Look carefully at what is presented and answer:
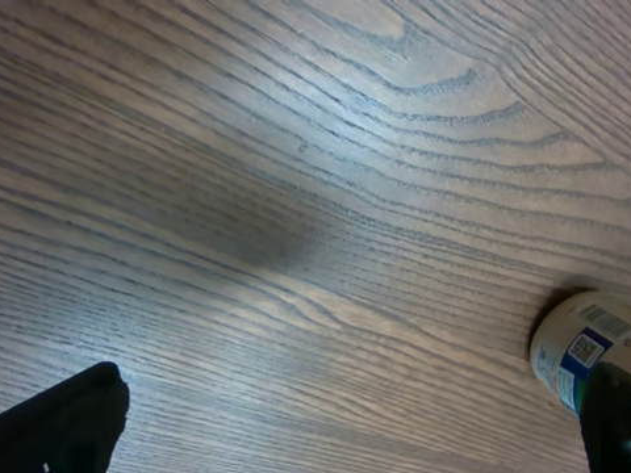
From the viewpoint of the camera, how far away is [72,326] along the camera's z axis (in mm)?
189

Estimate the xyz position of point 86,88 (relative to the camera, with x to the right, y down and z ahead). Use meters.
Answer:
(-0.085, -0.055, 0.162)

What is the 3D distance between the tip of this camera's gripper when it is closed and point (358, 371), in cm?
13.8

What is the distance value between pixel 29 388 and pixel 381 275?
16.8 cm

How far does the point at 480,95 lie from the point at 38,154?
0.186 metres

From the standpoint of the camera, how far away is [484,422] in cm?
25.7

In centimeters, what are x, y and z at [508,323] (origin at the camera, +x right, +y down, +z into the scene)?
(11.0, 5.0, 23.7)

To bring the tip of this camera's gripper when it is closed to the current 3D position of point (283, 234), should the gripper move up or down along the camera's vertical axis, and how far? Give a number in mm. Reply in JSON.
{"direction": "up", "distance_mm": 35}

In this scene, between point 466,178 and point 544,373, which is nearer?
point 466,178

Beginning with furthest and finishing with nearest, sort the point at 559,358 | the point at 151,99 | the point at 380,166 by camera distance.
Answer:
the point at 559,358 → the point at 380,166 → the point at 151,99

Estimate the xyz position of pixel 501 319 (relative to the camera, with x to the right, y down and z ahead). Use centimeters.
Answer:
(10.5, 4.7, 23.5)

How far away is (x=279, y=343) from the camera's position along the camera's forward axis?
212 millimetres

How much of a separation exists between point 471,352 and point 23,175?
9.08 inches

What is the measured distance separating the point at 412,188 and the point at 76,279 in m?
0.152

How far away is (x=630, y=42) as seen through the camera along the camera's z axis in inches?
7.83

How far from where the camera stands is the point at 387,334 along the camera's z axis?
0.730 feet

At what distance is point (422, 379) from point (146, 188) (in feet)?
0.571

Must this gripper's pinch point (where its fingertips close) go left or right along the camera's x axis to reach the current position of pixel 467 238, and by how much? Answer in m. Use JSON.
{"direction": "right", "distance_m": 0.074}

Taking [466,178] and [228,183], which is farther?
[466,178]

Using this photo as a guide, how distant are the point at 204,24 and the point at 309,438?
208mm

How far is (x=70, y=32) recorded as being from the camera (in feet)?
0.512

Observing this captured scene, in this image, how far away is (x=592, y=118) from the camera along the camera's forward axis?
0.208 meters

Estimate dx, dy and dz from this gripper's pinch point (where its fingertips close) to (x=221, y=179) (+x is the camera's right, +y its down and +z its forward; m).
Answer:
(-0.043, -0.058, 0.087)

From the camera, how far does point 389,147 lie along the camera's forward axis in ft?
0.631

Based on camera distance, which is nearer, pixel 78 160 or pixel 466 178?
pixel 78 160

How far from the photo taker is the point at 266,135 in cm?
18.0

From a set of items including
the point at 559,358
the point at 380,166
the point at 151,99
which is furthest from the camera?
the point at 559,358
